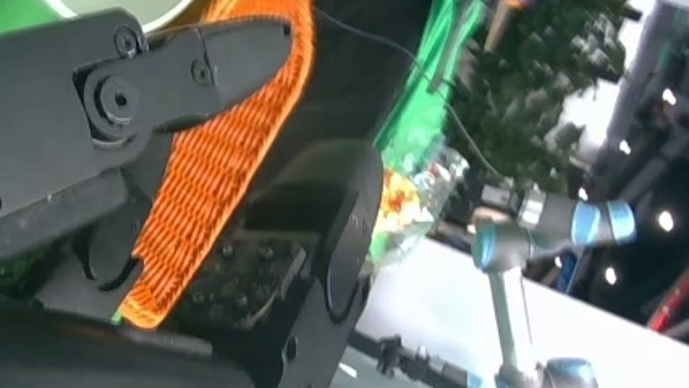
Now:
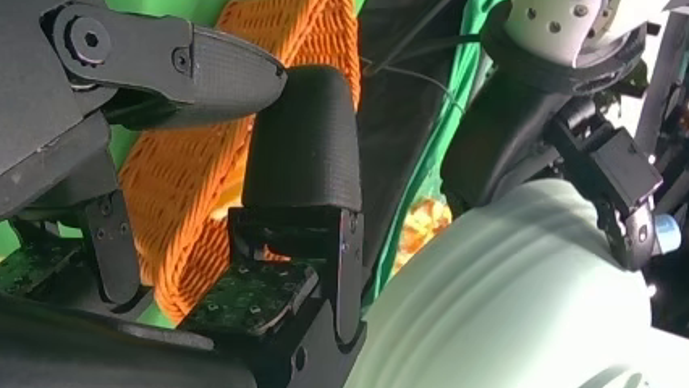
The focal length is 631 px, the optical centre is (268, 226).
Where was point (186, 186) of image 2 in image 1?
hidden
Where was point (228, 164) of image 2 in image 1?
hidden
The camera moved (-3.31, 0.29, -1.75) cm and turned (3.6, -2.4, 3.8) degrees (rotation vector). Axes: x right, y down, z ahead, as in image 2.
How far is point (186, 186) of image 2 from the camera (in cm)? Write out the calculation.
Same point in image 1: hidden, so can't triangulate
Estimated depth ~ 38.6 cm
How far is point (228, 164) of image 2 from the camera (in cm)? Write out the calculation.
Same point in image 1: hidden, so can't triangulate
Estimated depth ~ 38.4 cm
